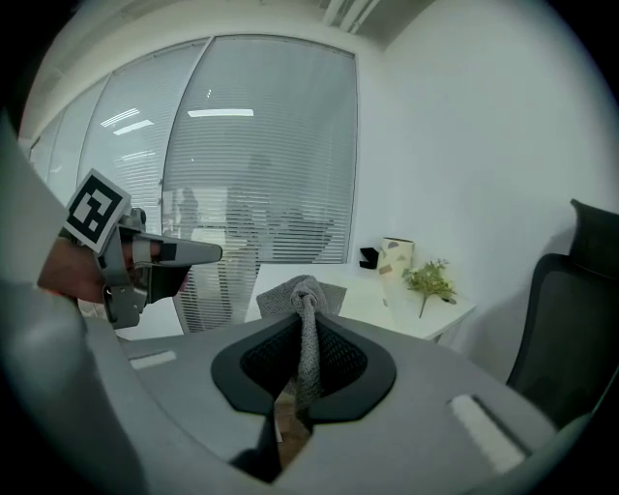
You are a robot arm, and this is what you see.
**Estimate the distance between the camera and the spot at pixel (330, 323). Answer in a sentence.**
The spot at pixel (330, 323) lies at roughly 87 mm from the camera.

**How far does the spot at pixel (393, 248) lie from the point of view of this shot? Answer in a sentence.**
The camera's distance to the spot at pixel (393, 248) comes out to 624 mm.

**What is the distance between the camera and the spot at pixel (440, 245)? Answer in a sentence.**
The camera is separated from the spot at pixel (440, 245) by 538 mm.

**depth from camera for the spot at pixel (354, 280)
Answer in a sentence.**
The estimated depth of the spot at pixel (354, 280) from the camera is 603 mm.

